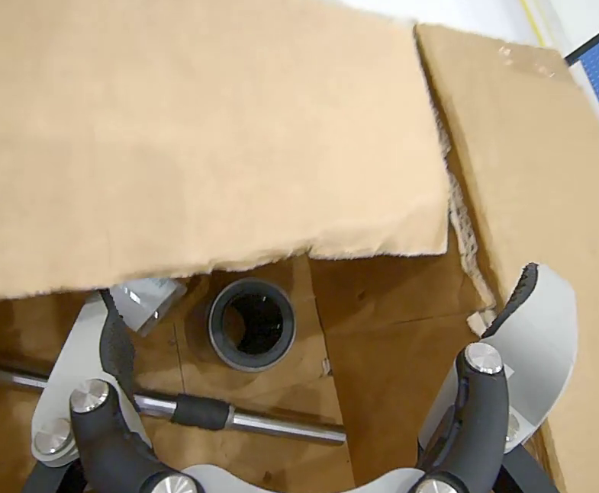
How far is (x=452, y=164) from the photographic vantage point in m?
0.177

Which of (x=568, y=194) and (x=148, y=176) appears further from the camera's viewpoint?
(x=568, y=194)

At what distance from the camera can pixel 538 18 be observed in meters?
2.366

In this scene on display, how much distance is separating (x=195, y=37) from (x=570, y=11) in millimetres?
3097

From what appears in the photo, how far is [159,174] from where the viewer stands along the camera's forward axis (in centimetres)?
12.1

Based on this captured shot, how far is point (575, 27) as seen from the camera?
2206 millimetres

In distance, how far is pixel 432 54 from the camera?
7.24 inches

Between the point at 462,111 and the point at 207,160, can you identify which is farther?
the point at 462,111

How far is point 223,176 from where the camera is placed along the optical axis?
129mm

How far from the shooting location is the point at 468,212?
0.172 m

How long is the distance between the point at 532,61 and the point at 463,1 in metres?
2.281

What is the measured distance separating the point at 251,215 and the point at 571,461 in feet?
0.564

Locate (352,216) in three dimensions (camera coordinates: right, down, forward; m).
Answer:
(0.018, -0.011, 0.146)

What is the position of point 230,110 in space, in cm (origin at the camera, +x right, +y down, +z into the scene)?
(-2.6, -4.8, 13.6)

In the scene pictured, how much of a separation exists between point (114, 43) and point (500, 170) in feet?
0.560

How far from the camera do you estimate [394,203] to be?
0.156 metres
